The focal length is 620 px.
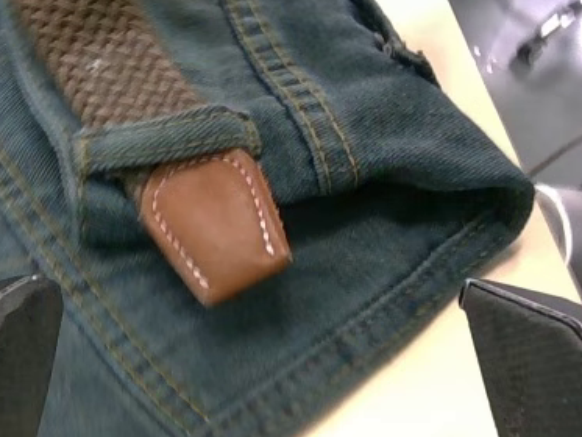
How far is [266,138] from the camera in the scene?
17.4 cm

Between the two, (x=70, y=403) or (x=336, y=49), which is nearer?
(x=70, y=403)

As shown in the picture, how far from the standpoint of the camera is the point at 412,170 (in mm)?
175

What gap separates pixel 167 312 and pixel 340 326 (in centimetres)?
4.6

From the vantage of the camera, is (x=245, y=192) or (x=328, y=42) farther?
(x=328, y=42)

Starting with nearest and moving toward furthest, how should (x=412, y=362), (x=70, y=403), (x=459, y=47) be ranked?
(x=70, y=403) < (x=412, y=362) < (x=459, y=47)

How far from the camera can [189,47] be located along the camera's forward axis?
7.71 inches

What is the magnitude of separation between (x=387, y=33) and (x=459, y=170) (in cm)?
6.1

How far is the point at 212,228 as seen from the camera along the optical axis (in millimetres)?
146

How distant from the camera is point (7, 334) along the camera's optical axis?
0.235 ft

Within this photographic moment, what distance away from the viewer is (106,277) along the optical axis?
0.152m

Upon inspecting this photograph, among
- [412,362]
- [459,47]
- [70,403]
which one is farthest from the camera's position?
[459,47]

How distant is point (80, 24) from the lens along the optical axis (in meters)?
0.181

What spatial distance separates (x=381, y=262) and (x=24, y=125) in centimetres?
11.2

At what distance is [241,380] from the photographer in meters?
0.148

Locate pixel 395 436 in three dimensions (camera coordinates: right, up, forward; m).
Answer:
(0.027, -0.056, 0.156)

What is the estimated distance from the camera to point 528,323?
84 millimetres

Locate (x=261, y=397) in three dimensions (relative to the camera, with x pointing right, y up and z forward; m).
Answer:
(-0.007, -0.044, 0.148)

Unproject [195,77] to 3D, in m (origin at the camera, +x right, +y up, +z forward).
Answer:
(-0.029, 0.043, 0.188)

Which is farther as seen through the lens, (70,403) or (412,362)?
(412,362)

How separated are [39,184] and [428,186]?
0.109m

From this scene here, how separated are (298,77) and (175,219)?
69 millimetres

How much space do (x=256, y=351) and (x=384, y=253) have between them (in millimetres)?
49
